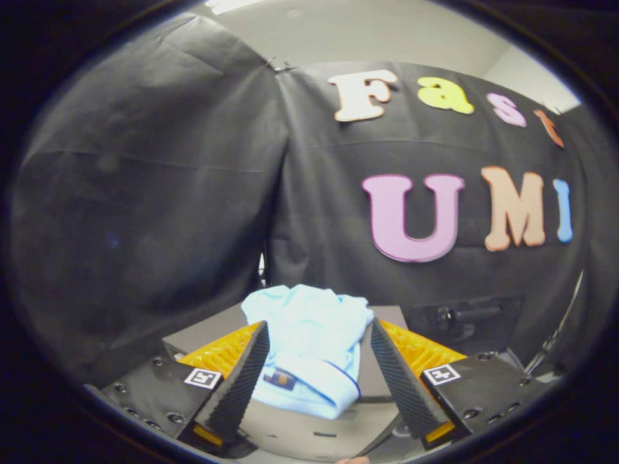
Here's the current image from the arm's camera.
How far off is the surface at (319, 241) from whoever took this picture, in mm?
644 mm
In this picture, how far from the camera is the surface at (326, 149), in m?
0.645 m
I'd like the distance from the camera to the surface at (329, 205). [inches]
25.4 in
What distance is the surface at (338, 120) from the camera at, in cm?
63.1 cm
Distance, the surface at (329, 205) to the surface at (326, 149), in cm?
21.6 cm
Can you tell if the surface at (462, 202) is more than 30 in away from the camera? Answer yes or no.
No
